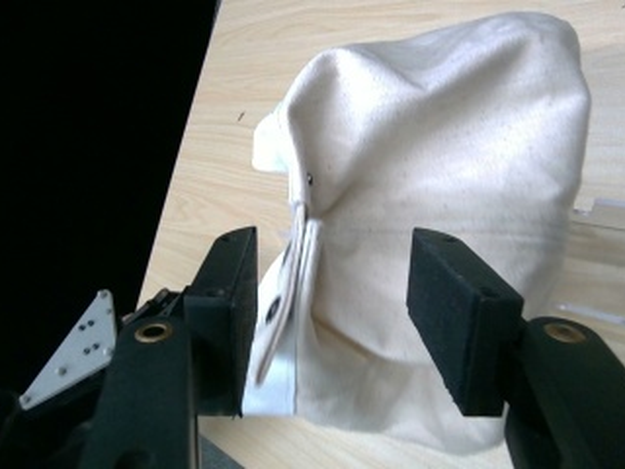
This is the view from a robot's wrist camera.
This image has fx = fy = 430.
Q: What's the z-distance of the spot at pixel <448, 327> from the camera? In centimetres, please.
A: 8.4 cm.
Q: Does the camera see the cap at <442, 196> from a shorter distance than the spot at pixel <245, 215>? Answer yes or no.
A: Yes.
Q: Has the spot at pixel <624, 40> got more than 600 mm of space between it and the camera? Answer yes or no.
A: No.
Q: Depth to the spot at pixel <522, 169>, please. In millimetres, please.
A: 170 mm.
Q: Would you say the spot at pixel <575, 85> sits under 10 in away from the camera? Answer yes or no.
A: Yes.
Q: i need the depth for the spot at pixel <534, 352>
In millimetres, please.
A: 68 mm.
